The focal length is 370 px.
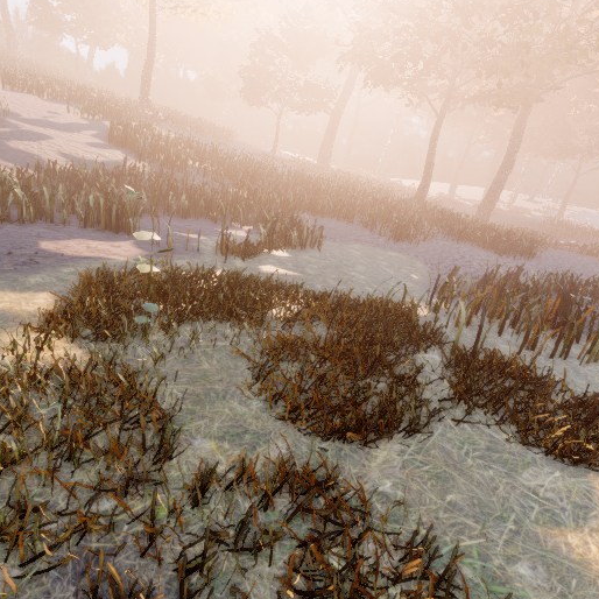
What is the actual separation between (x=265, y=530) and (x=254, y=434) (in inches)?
51.6

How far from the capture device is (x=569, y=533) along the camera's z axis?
3.75m

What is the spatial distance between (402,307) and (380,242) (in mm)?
10661

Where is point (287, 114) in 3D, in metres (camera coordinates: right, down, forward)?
(-2.20, -30.72, 62.34)

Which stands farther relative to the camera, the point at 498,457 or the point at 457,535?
the point at 498,457

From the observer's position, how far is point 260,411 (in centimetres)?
466

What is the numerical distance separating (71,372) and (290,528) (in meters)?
3.45

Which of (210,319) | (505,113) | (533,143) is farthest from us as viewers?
(533,143)

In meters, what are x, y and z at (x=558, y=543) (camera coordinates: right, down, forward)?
(2.41, 2.28, 3.61)

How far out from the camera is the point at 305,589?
279cm

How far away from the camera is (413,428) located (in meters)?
4.43

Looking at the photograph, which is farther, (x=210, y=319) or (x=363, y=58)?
(x=363, y=58)

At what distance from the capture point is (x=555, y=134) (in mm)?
52376

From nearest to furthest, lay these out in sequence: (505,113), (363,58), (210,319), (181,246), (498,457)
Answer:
1. (498,457)
2. (210,319)
3. (181,246)
4. (363,58)
5. (505,113)

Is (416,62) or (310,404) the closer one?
(310,404)

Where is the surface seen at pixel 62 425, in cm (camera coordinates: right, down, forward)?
(-258, 137, 389)

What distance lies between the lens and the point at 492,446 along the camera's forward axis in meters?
4.82

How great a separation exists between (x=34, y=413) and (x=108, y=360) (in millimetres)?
1136

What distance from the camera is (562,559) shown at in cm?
344

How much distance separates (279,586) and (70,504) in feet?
6.23

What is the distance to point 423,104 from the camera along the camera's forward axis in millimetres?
53622

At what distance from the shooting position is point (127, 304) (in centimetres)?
629

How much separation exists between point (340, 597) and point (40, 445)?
294 centimetres
